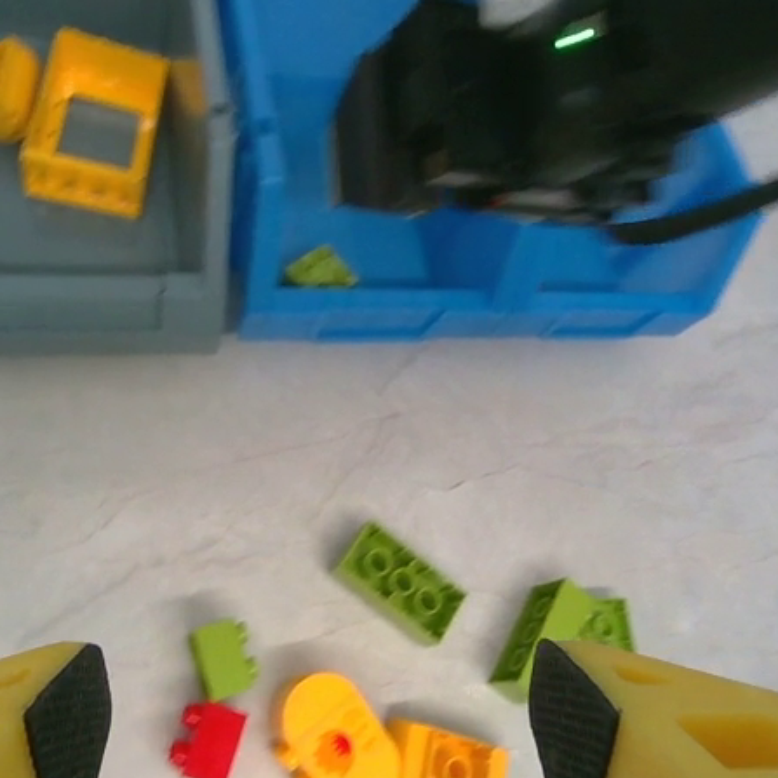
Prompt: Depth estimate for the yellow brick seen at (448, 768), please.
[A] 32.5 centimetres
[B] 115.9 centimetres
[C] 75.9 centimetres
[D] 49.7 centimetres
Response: A

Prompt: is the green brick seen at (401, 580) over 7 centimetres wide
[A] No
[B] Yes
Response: A

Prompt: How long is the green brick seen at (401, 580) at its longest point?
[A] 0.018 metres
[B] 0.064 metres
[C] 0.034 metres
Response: B

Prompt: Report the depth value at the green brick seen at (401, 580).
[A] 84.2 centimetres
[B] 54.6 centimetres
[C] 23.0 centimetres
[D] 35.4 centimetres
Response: D

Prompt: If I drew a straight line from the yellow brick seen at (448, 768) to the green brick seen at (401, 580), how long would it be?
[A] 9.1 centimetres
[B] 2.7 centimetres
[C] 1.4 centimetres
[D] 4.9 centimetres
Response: A

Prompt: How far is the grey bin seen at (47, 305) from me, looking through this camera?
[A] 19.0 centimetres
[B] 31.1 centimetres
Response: B

